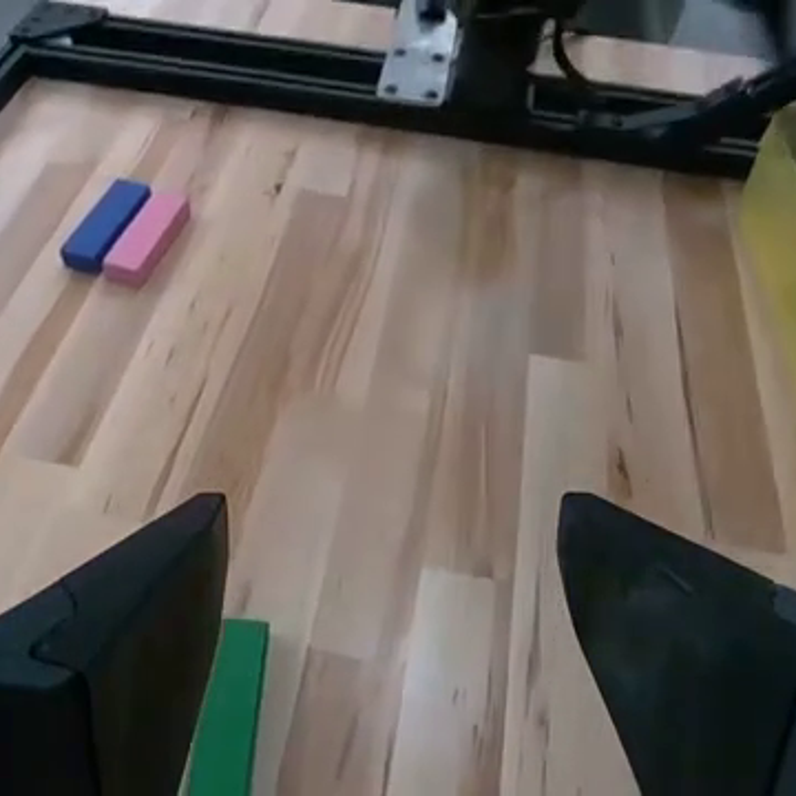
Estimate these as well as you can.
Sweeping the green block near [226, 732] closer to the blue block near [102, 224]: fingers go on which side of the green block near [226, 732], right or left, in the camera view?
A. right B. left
A. right
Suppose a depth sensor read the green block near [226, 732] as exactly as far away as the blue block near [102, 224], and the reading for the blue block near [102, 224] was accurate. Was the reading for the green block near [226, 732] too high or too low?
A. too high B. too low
A. too high
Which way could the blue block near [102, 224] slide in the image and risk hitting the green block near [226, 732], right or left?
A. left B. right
B. right
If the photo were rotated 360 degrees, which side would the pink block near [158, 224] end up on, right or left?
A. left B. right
A. left
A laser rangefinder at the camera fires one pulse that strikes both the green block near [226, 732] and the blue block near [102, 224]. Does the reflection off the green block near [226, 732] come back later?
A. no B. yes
A. no
